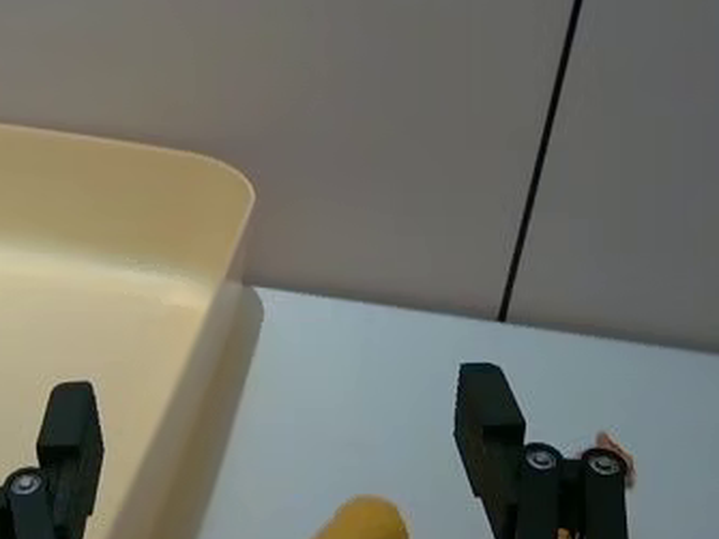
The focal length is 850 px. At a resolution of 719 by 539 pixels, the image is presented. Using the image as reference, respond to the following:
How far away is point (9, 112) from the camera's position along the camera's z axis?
473mm

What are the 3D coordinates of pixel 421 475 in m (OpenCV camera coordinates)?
(0.028, 0.098, 0.413)

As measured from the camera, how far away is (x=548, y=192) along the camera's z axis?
49.1 cm

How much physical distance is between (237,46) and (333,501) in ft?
0.793

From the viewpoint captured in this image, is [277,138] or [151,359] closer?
[151,359]

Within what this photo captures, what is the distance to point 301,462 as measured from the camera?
405 mm

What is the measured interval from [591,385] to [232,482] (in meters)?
0.213

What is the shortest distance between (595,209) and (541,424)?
0.128 metres

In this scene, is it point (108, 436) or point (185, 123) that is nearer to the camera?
point (108, 436)

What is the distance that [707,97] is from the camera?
1.523 feet

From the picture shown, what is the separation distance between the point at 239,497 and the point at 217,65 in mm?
229

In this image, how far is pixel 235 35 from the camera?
44.9 cm

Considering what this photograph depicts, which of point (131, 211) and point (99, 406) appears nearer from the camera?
point (99, 406)

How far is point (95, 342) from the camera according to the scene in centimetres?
44.4

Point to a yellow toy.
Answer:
[359, 529]

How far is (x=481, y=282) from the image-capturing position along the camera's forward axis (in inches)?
20.48

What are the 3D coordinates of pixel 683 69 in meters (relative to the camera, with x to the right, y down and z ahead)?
(0.169, -0.105, 0.457)

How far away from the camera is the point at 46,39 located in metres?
0.451
